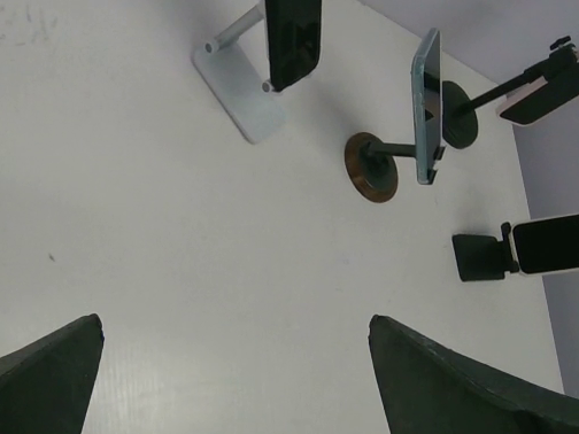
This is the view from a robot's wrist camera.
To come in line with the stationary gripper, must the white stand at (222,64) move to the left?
No.
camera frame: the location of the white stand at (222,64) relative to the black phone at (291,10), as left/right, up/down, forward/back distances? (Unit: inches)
Left: 2.4 inches / down: 0.0 inches / forward: 3.8 inches.
